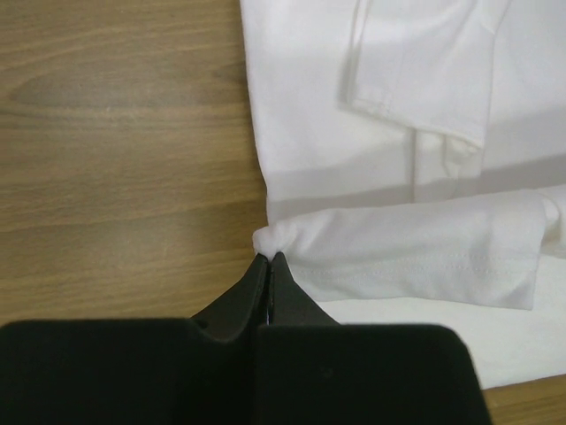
1. Give me the range from the camera to the spot at pixel (145, 306). A rough figure will do.
20cm or so.
2. Tell me the distance from the viewpoint to the spot at pixel (529, 343). A rough figure will do.
The camera is 24cm from the spot at pixel (529, 343).
3. Is the spot at pixel (491, 406) nearer to the point the photo was taken from than the spot at pixel (539, 213)?
No.
4. The spot at pixel (529, 343) from the spot at pixel (539, 213), distance? A rough figure will do.
Around 15cm, point to point.
5. the depth at the spot at pixel (291, 294)? A rough figure will do.
10cm.
